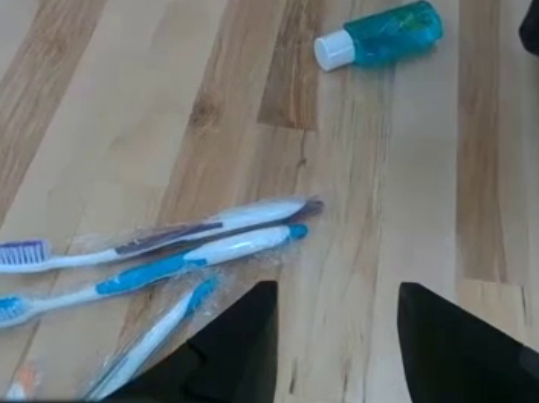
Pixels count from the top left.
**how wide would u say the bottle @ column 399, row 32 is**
approx. 33 mm

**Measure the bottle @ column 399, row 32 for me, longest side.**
approx. 93 mm

